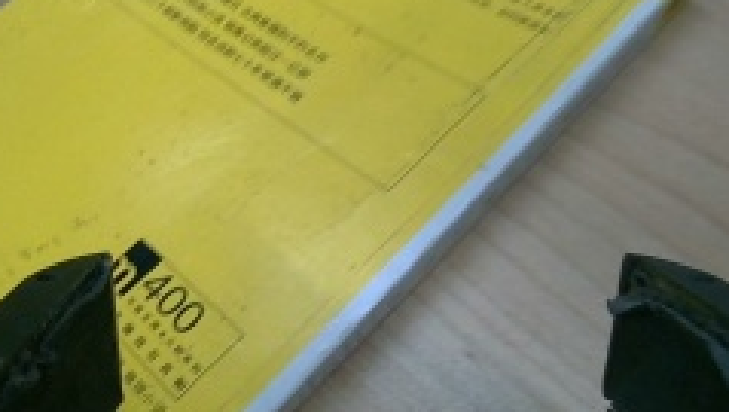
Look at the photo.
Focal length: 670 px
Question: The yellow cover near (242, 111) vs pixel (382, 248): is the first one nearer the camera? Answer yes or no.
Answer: no

